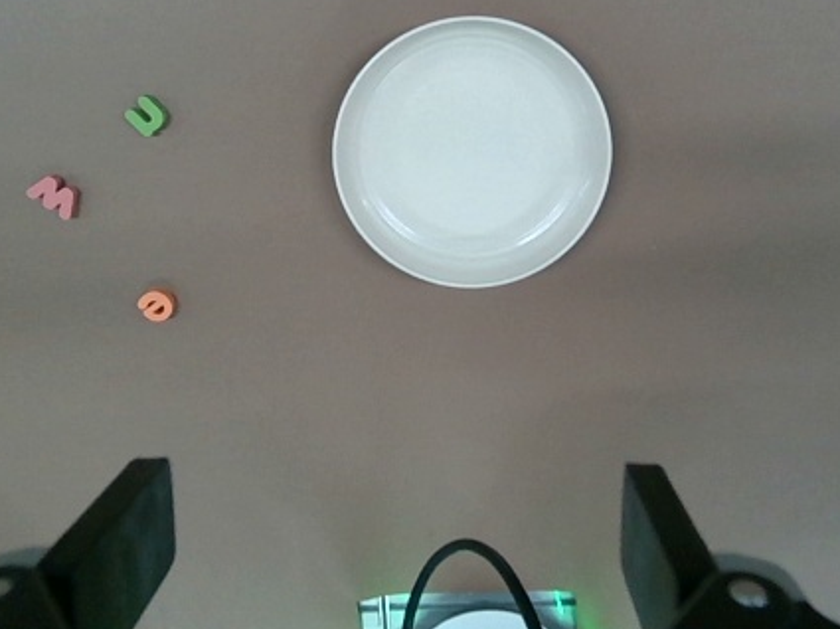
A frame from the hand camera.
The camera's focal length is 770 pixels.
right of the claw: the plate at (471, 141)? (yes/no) yes
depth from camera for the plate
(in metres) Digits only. 0.561
